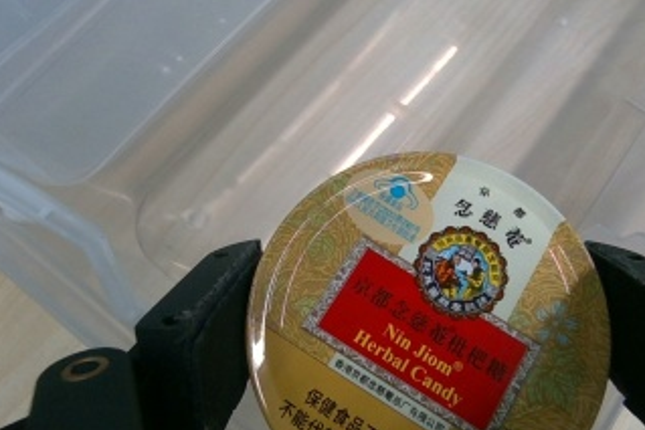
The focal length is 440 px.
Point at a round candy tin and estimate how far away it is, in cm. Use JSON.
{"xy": [427, 315], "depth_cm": 7.9}
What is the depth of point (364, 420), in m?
0.08
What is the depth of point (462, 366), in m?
0.08
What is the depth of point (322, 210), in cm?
8.2
